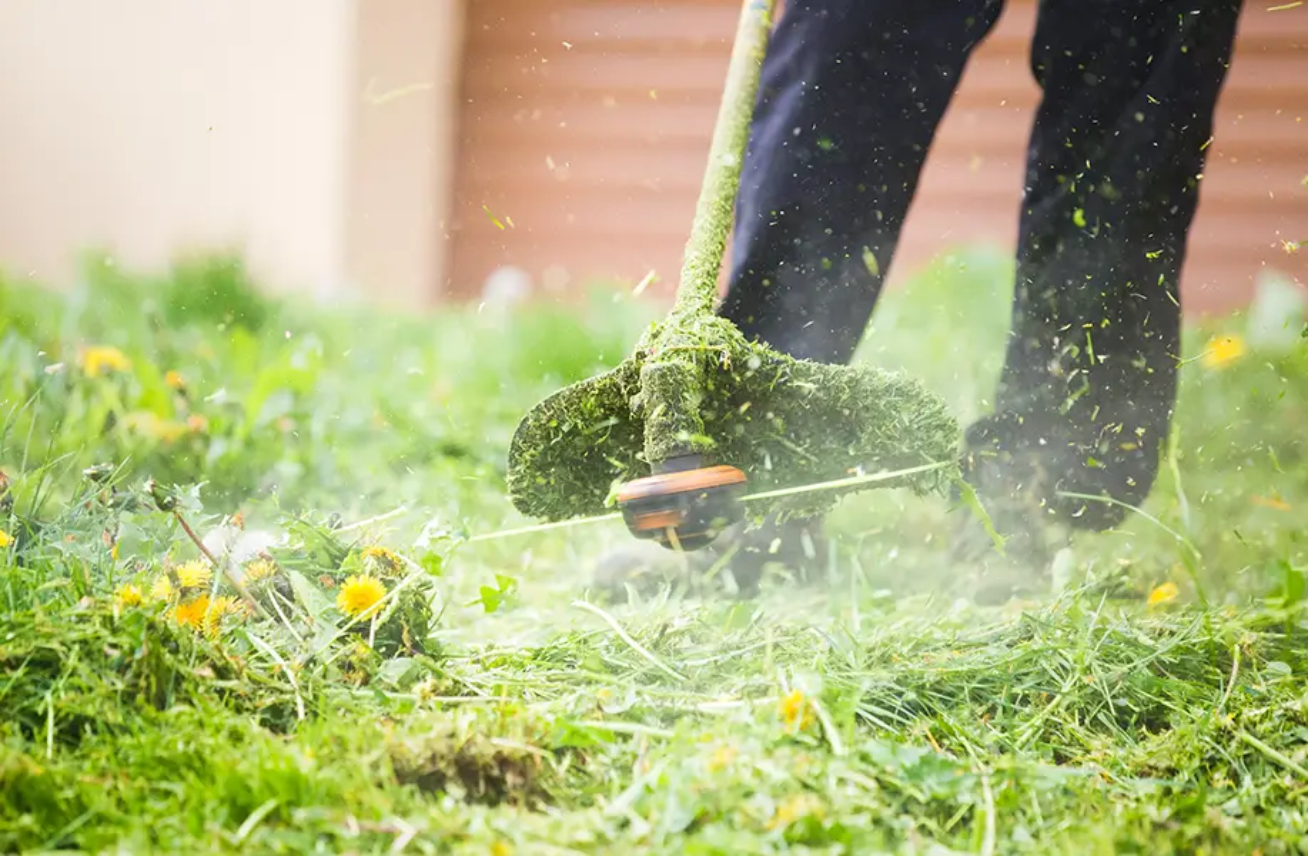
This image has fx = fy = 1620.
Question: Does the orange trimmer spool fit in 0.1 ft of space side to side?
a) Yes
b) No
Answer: b)

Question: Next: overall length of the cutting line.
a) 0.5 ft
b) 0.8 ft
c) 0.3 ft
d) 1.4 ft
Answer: d)

